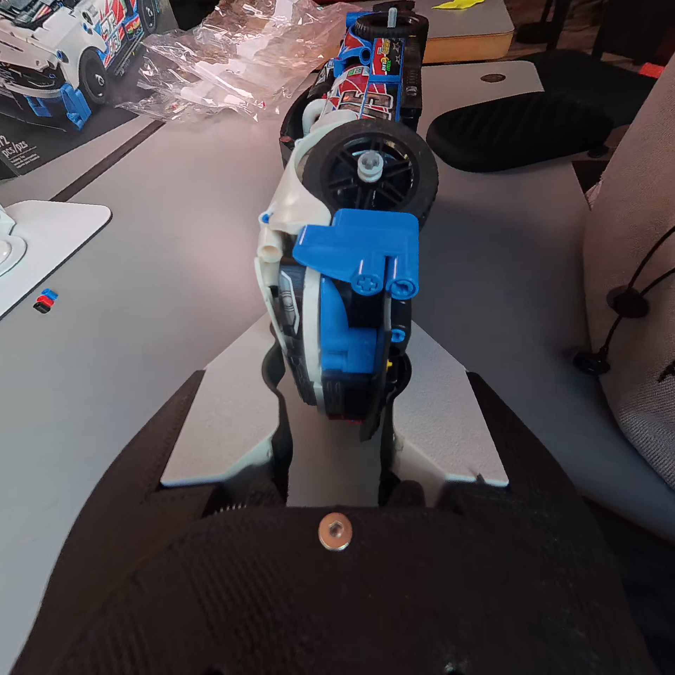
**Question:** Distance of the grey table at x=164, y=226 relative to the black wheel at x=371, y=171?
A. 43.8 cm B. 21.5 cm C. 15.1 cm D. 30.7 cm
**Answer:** D

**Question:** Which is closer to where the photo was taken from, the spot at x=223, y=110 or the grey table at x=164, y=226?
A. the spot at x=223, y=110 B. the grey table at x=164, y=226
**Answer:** B

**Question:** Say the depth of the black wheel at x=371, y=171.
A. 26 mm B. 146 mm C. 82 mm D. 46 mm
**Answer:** C

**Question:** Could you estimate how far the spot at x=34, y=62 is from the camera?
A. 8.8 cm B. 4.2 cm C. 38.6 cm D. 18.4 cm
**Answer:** C

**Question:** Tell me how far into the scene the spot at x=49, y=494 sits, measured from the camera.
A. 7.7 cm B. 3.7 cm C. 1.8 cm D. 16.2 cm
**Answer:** D

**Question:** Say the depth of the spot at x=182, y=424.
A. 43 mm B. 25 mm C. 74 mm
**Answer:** C

